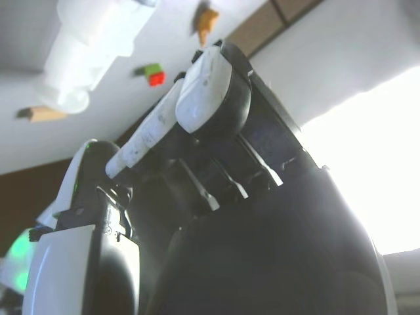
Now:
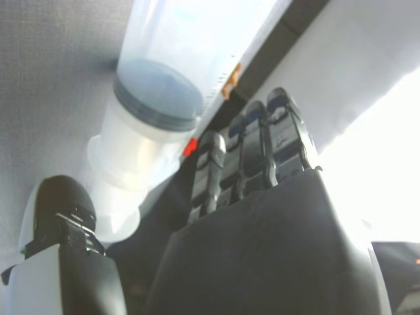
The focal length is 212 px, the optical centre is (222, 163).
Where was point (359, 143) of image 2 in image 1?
[319, 153]
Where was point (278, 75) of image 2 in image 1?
[273, 70]
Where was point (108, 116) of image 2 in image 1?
out of view
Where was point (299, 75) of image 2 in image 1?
[289, 75]
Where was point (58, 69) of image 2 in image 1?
out of view
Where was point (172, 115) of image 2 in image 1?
out of view
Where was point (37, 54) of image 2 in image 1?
out of view
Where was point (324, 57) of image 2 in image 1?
[313, 67]
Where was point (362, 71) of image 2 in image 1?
[338, 89]
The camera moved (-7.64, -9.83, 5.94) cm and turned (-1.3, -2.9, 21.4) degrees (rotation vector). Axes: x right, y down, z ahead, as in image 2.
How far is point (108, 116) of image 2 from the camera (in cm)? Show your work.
In image 1: out of view, so can't triangulate
Estimated depth ≈ 16.0 cm
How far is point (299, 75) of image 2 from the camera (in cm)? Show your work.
In image 1: (289, 75)
Lens distortion: small
Corrected for the turn = (289, 75) rotated by (1.3, 2.9, -21.4) degrees = (263, 47)
Disparity in x = 263 - 299 = -36 px
Pixels from centre = 263 - 222 = 41 px
Depth = (focal length * move right - pixels from centre * move ahead) / disparity = (212 * (-7.64) - 41 * 5.94) / (-36) = (-1619.68 - 243.54) / (-36) = -1863.22 / (-36) = 51.8 cm
